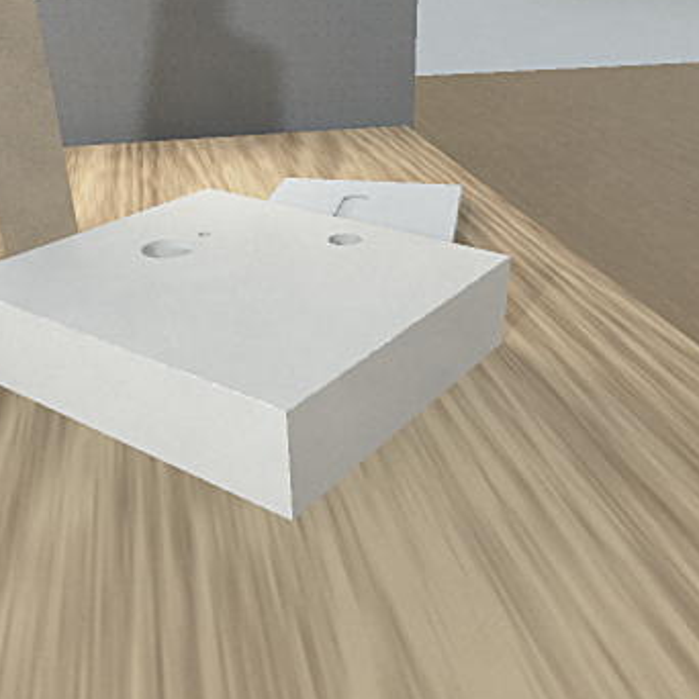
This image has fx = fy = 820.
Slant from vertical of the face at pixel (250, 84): 0 degrees
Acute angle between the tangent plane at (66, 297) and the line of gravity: 90 degrees
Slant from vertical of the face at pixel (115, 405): 0 degrees
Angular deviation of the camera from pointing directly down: 62 degrees
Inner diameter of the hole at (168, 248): 3 centimeters
